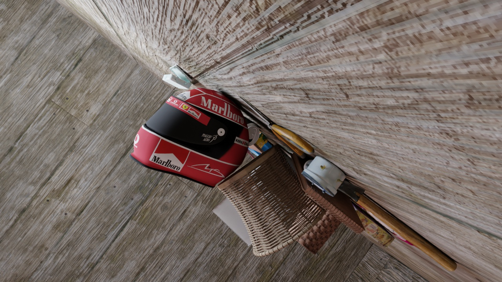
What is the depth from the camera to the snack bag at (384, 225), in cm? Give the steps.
Opposite edges: (354, 205), (413, 245)
True size parallel to the image plane ≈ 20.1 cm
Apparent size = √((413 − 354)² + (245 − 205)²) = 71 px
Focal length ≈ 360 px
Distance = focal length × true size / apparent size = 360 × 20.1 / 71 = 101.9 cm
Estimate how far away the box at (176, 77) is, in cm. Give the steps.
Opposite edges: (163, 75), (189, 89)
True size parallel to the image plane ≈ 9.0 cm
Apparent size = √((189 − 163)² + (89 − 75)²) = 30 px
Distance = focal length × true size / apparent size = 360 × 9.0 / 30 = 108.0 cm
